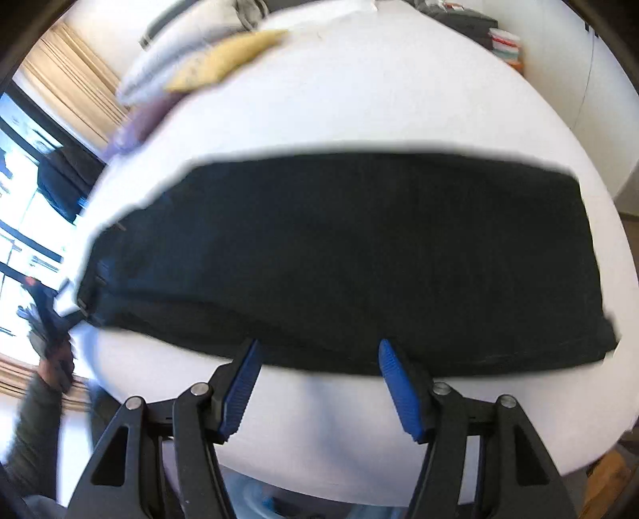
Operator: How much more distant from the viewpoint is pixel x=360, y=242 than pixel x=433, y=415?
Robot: 4.6 inches
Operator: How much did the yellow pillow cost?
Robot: The photo can't show what the yellow pillow cost.
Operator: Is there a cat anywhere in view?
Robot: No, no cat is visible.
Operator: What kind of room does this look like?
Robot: A bedroom
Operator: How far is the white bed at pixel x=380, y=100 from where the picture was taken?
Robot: 10.7 inches
